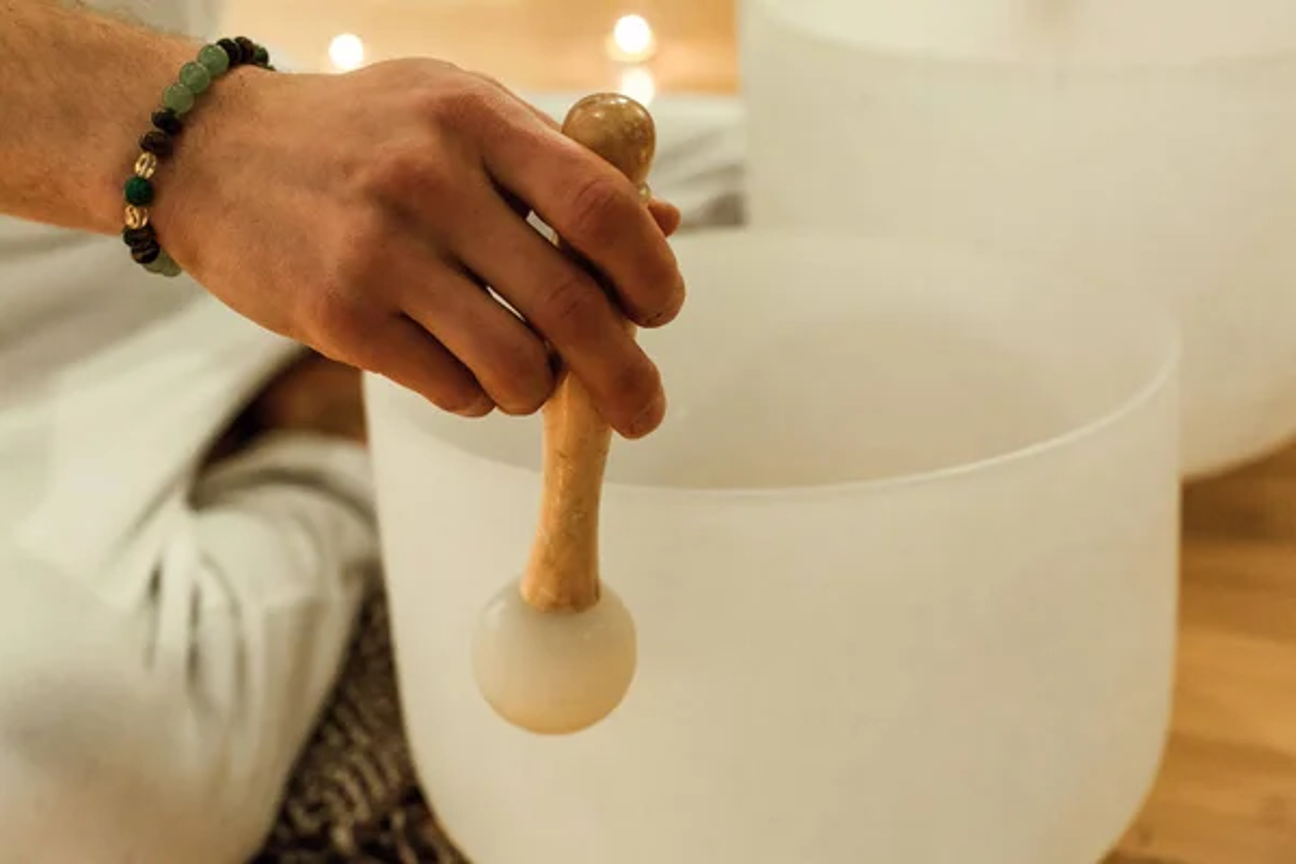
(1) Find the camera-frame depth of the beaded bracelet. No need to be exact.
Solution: 66 centimeters, roughly.
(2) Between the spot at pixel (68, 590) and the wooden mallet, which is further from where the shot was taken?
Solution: The spot at pixel (68, 590) is further away.
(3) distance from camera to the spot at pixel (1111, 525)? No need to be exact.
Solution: The depth is 75 centimeters.
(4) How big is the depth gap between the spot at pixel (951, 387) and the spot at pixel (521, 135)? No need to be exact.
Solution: Around 33 centimeters, I think.
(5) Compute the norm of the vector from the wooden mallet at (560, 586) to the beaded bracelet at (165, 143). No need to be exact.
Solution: Just about 17 centimeters.
